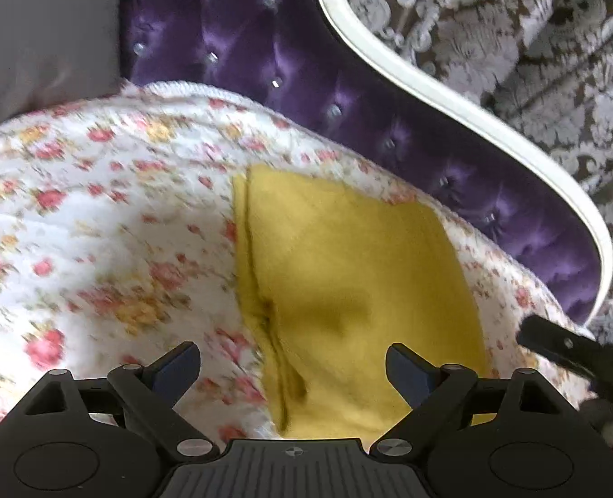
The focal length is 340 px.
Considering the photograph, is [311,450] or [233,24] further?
[233,24]

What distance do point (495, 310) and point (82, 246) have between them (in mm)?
441

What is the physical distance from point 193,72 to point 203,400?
445 millimetres

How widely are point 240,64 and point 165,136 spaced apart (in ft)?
0.643

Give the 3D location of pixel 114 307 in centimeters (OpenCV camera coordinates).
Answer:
(-10.8, 3.2, 16.6)

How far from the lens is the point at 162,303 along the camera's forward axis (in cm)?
18.3

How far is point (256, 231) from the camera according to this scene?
0.799 feet

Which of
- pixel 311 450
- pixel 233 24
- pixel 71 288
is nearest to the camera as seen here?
pixel 311 450

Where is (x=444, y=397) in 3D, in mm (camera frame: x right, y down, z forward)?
(36, 37, 76)

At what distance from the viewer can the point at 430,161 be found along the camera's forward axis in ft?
1.512

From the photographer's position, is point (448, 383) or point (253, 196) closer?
point (448, 383)

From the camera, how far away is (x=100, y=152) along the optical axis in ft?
0.819

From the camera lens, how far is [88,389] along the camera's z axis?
75mm

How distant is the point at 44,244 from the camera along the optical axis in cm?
17.0

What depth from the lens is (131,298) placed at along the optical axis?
17.5cm

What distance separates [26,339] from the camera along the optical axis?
13.1 centimetres

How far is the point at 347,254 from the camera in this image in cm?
25.1

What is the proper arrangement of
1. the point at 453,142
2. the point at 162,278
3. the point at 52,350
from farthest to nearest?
1. the point at 453,142
2. the point at 162,278
3. the point at 52,350

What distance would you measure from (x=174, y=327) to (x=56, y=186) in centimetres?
15.0

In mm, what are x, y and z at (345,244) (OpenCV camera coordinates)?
(29, -4, 257)

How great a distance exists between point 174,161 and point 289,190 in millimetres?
110

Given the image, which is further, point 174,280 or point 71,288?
point 174,280

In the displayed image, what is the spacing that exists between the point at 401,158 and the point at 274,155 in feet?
0.654
